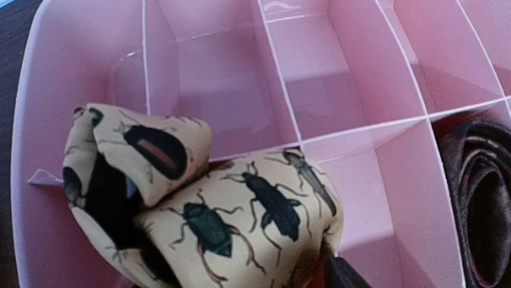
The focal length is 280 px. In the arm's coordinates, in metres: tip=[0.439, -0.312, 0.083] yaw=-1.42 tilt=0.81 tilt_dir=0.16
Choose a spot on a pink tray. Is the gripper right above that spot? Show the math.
Pink tray: pixel (324, 37)
Spot straight below the gripper: (251, 271)
Gap right in the picture ~ 0.053 m
Gap up in the picture ~ 0.148 m
Picture right, in the arm's axes = (cos(yaw), sin(yaw)) = (cos(-1.42), sin(-1.42)) = (0.150, -0.989)
Picture up, in the arm's axes = (-sin(yaw), cos(yaw)) = (0.989, 0.150)
Move = gap right * picture right + gap up * picture up = 0.053 * (0.150, -0.989) + 0.148 * (0.989, 0.150) = (0.154, -0.030) m
Goal = tip + move = (0.439, -0.312) + (0.154, -0.030) = (0.593, -0.342) m
Distance to move = sqrt(0.154**2 + (-0.030)**2) = 0.157 m
Lined up (within 0.02 m)? 0.157 >= 0.02, so no
